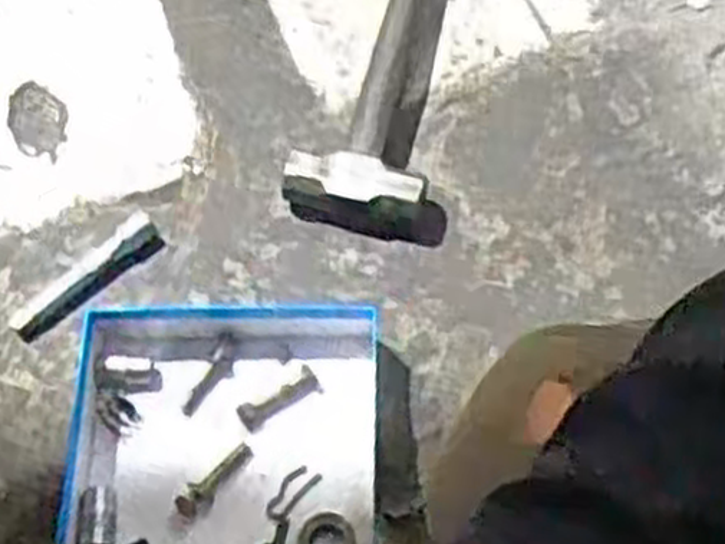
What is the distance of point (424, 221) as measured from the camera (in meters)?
0.891

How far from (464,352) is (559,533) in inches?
19.41

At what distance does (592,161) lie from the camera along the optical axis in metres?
0.932

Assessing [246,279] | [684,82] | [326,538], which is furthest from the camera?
[684,82]

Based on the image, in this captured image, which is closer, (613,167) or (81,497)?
(81,497)

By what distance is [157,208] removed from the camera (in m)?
0.920

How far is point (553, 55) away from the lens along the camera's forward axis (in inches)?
39.78

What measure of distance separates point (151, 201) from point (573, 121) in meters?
0.364

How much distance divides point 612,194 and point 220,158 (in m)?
0.329

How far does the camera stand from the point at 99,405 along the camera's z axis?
819 mm

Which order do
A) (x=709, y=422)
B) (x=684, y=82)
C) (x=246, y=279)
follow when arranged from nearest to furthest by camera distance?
1. (x=709, y=422)
2. (x=246, y=279)
3. (x=684, y=82)

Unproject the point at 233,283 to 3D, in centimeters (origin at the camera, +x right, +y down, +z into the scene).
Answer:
(-10.1, 0.9, 88.3)

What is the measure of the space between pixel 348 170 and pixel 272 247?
87mm

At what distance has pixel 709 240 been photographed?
2.916 feet

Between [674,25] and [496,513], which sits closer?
[496,513]

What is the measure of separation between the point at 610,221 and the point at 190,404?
1.187 feet

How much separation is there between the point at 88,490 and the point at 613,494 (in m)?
0.516

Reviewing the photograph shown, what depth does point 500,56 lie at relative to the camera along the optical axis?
100.2 cm

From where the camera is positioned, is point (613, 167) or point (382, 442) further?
point (613, 167)

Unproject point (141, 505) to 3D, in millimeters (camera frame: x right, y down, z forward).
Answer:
(-152, 161, 788)

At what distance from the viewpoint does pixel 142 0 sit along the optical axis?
103.1 cm

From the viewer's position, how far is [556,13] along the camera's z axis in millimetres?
1033

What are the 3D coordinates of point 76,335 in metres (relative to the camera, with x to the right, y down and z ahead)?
(-0.212, 0.047, 0.851)
